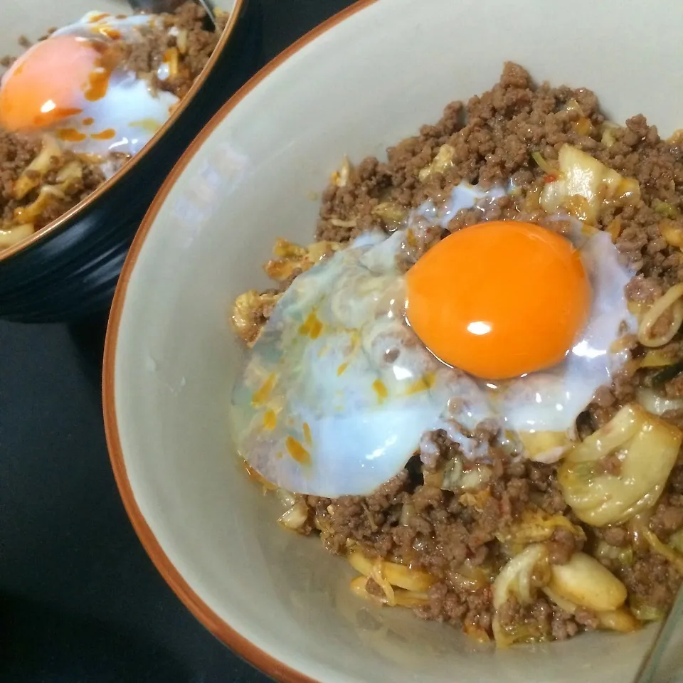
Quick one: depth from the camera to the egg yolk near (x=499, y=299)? 0.231 metres
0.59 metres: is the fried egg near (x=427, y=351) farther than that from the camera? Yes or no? no
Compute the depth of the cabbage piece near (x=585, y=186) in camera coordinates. 0.243 metres
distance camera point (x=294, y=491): 0.238 metres
